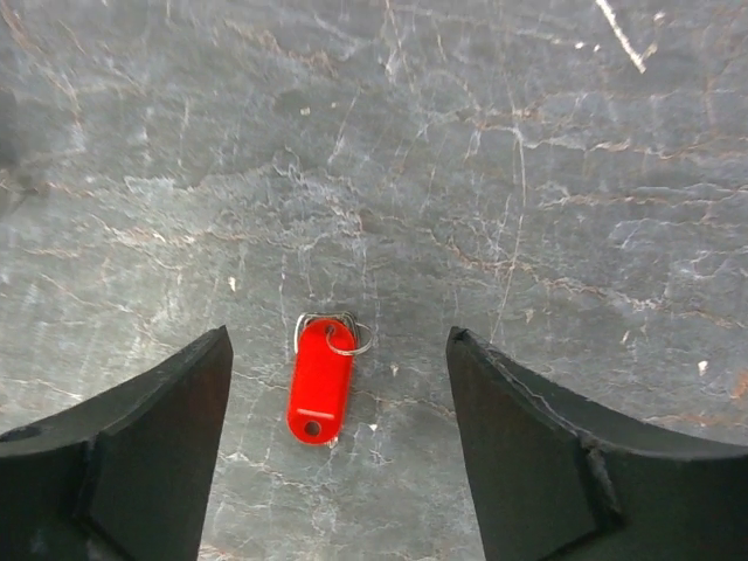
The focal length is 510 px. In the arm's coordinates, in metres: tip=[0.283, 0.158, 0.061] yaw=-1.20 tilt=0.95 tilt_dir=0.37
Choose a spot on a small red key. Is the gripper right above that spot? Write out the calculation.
Small red key: pixel (321, 379)
Going straight down, the gripper lands at: (340, 333)
Error right in the image ≈ -0.007 m
Error up in the image ≈ -0.016 m
Image right, in the arm's axes = (cos(yaw), sin(yaw)) = (cos(-1.20), sin(-1.20)) = (0.362, -0.932)
Image up, in the arm's axes = (-sin(yaw), cos(yaw)) = (0.932, 0.362)
Move = error right * image right + error up * image up = -0.007 * (0.362, -0.932) + (-0.016) * (0.932, 0.362) = (-0.017, 0.001) m
Target = tip + move = (0.283, 0.158) + (-0.017, 0.001) = (0.266, 0.159) m
Length of the move = sqrt((-0.017)^2 + 0.001^2) = 0.017 m
Lined up (within 0.02 m)? 0.017 < 0.02, so yes
